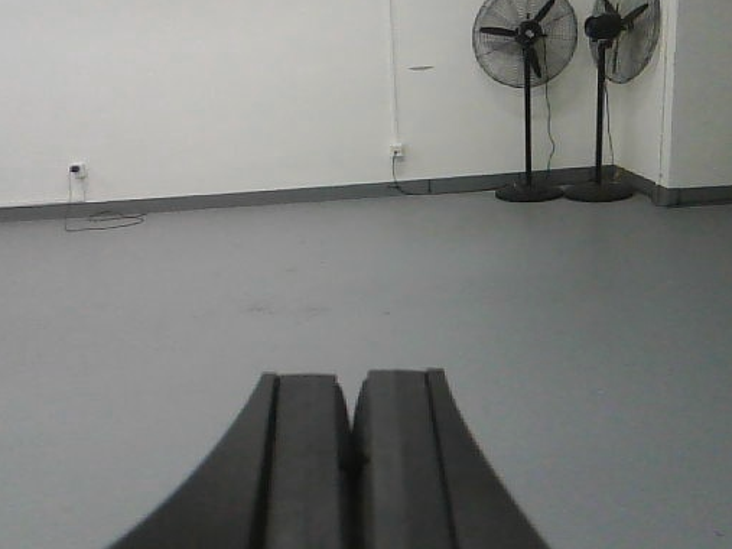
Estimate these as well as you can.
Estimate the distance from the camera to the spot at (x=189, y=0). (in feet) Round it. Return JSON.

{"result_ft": 14}

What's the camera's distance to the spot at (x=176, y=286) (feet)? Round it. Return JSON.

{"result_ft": 10}

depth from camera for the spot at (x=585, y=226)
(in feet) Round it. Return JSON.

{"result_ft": 12}

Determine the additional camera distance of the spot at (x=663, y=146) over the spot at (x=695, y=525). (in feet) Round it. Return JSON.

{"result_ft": 8}

